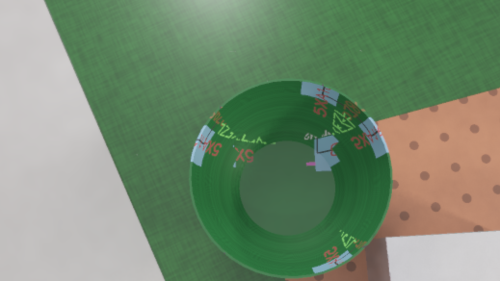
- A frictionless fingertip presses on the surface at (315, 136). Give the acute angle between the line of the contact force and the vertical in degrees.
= 50
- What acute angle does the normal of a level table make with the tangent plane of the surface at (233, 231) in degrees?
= 33
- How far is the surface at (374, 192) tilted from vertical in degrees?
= 23
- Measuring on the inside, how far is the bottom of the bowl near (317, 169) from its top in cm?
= 7
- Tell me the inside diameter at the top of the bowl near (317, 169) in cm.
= 16
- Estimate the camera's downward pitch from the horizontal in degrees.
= 74
